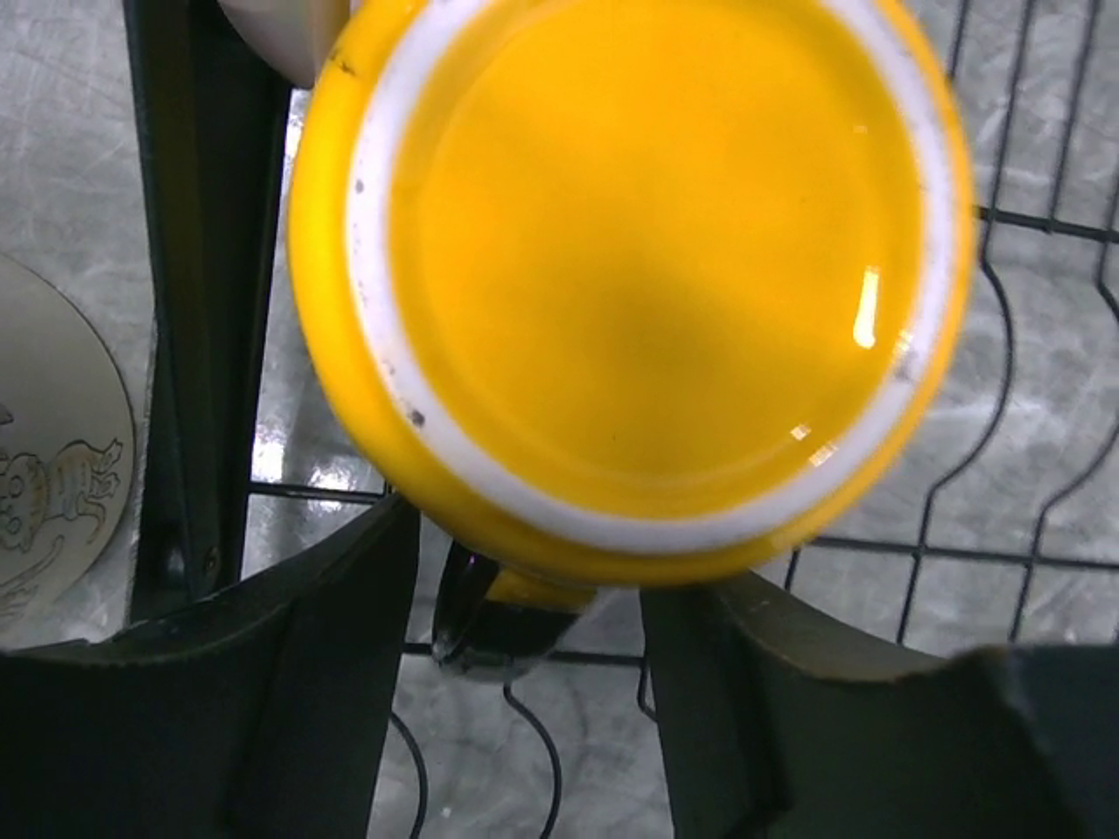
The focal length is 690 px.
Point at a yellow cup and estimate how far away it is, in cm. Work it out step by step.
Pixel: (647, 263)
Endpoints: (306, 337), (957, 337)
Size in the image = 957 - 306 = 651 px
Actual size ≈ 7.5 cm
Distance from the camera = focal length × actual size / size in the image = 690 × 7.5 / 651 = 7.9 cm
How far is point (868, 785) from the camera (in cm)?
5.0
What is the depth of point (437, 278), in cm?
7.0
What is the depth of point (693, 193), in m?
0.07
